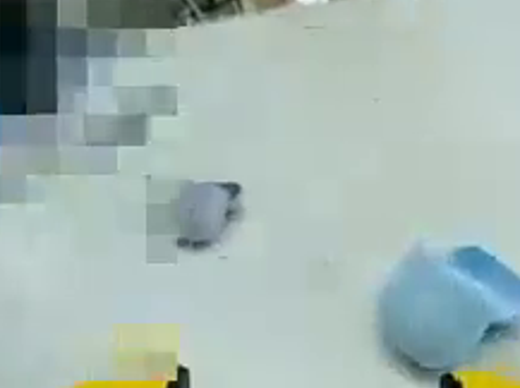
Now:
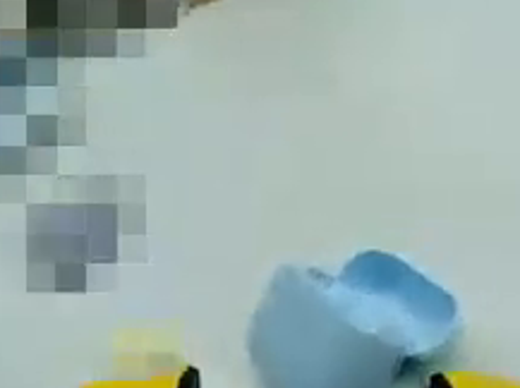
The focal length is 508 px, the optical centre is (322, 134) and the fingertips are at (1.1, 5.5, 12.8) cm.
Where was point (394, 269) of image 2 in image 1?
[487, 261]
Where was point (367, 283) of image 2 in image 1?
[468, 269]
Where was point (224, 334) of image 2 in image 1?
[330, 298]
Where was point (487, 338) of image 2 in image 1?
out of view
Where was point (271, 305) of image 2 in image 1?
[399, 273]
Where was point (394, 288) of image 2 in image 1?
[487, 274]
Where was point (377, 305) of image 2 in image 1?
[473, 285]
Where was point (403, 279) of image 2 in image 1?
[494, 269]
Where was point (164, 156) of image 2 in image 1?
[257, 146]
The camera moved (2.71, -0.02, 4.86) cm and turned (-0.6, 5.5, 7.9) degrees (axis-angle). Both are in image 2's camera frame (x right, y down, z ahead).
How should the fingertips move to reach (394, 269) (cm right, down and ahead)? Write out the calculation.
Match in image 1: (487, 261)
Lens distortion: too large to triangulate
Estimated depth ≈ 13.8 cm
Right of the camera = (x − centre x) × depth / focal length = (394 − 322) × 13.8 / 508 = 2.0 cm
Down from the camera = (y − centre y) × depth / focal length = (269 − 134) × 13.8 / 508 = 3.7 cm
From the fingertips = (right, down, depth) − fingertips = (2.0, 3.7, 13.8) − (1.1, 5.5, 12.8) = (0.9, -1.8, 1.0) cm
Would closing now pinch that exact spot? maybe
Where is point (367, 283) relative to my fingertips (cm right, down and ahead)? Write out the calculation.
Match in image 1: (468, 269)
Lens distortion: too large to triangulate
Estimated depth ≈ 14.0 cm
Right of the camera ≈ 1.3 cm
Down from the camera ≈ 4.3 cm
From the fingertips = (right, down, depth) − fingertips = (1.3, 4.3, 14.0) − (1.1, 5.5, 12.8) = (0.2, -1.2, 1.2) cm
Would closing now pinch that exact spot? maybe
